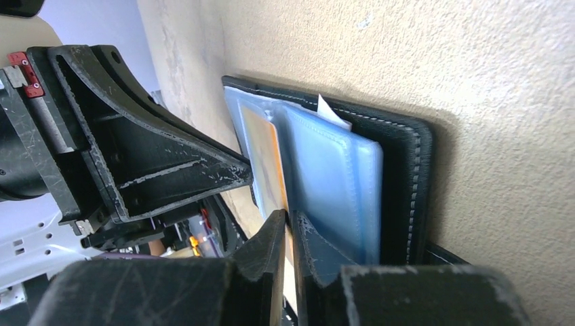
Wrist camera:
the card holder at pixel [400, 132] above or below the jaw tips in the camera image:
above
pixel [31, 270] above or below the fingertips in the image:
below
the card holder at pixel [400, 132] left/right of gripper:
right
